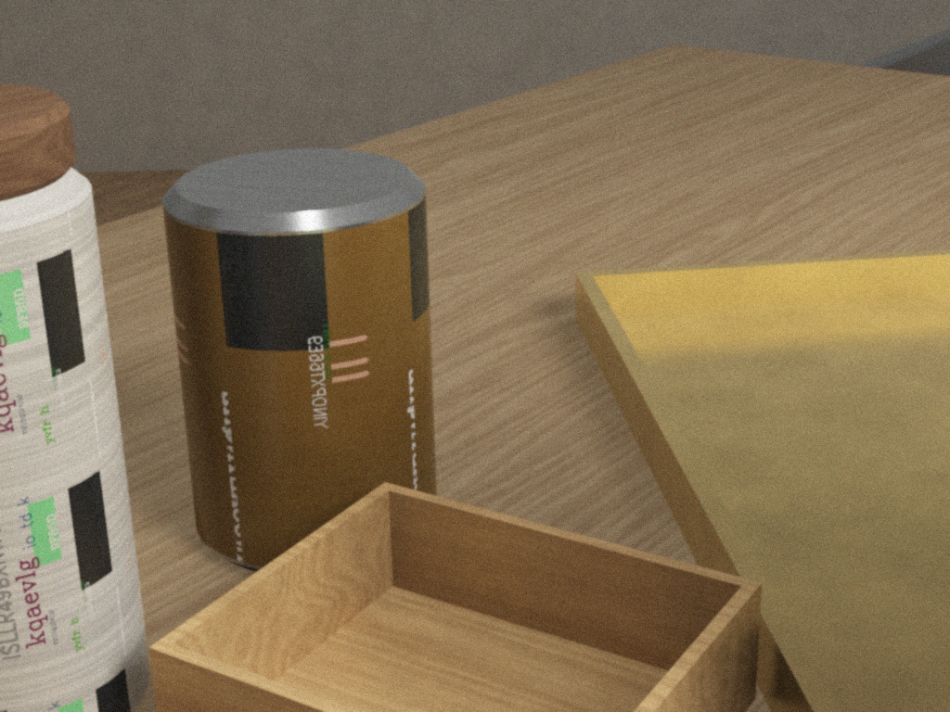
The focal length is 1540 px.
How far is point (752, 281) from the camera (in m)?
0.631
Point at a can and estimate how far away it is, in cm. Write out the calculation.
Position in the image: (300, 340)
Endpoints: (180, 369), (430, 343)
Span in the image = √((430 - 180)² + (369 - 343)²) = 251 px
Physical span ≈ 7.1 cm
Depth = focal length × physical span / span in the image = 1540 × 7.1 / 251 = 43.6 cm
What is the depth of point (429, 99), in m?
3.339
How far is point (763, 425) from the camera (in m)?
0.528
